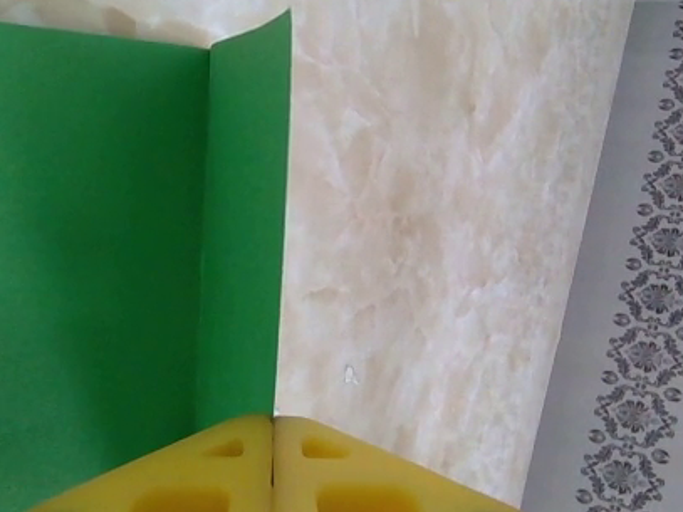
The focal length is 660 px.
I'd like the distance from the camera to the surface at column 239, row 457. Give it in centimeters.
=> About 8.0 cm from the camera.
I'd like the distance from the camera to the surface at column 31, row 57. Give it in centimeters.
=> About 12.0 cm from the camera.
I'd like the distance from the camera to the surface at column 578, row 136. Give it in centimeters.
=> About 58.3 cm from the camera.
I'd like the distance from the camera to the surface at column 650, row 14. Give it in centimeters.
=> About 76.8 cm from the camera.
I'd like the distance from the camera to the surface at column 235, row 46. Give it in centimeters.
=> About 14.4 cm from the camera.
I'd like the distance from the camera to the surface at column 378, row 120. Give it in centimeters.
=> About 25.6 cm from the camera.
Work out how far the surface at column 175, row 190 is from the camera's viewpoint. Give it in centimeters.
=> Around 15.6 cm.
